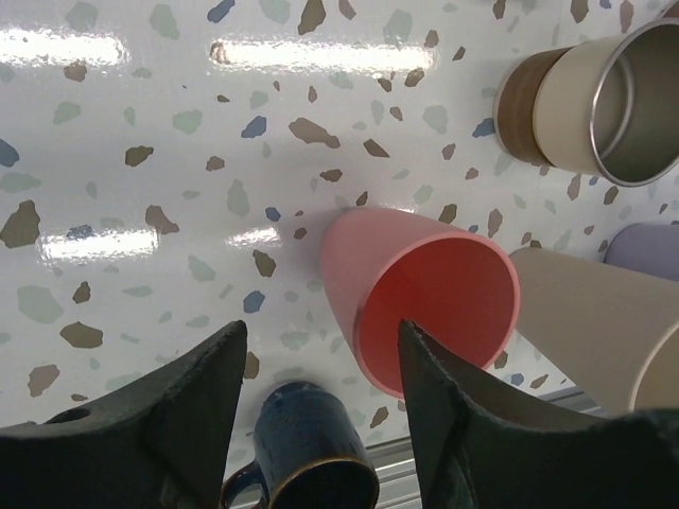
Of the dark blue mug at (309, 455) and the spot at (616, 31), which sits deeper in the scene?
The spot at (616, 31).
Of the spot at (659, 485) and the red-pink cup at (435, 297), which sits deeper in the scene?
The red-pink cup at (435, 297).
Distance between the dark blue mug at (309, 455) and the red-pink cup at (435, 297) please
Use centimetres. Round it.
About 11 cm.
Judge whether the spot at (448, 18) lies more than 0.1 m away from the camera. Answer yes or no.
Yes.
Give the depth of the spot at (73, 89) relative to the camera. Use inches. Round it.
About 8 in.
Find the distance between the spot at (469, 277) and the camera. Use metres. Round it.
About 0.20 m.
